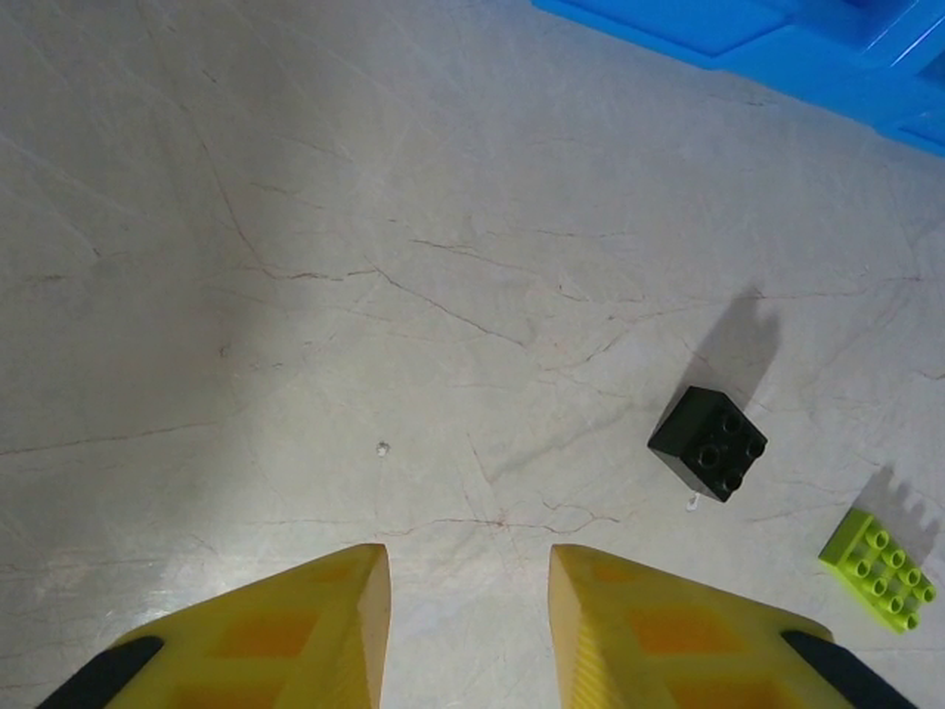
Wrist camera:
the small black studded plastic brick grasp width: 0.036 m
